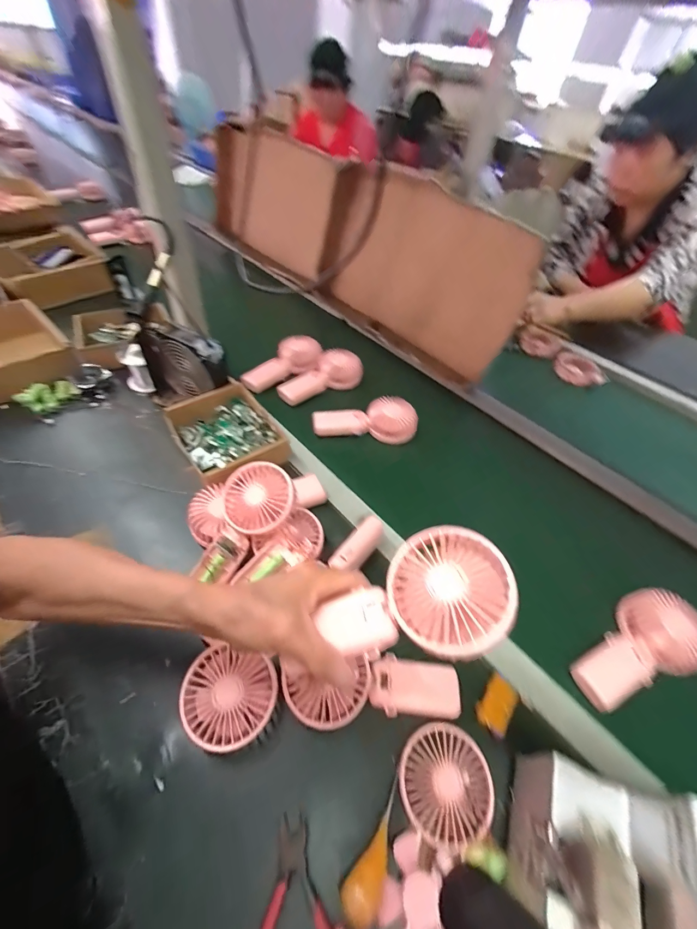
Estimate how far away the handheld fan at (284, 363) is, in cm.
72.6
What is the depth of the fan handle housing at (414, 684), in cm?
37.8
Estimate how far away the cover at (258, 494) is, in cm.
43.3
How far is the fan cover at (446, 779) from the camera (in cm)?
33.8
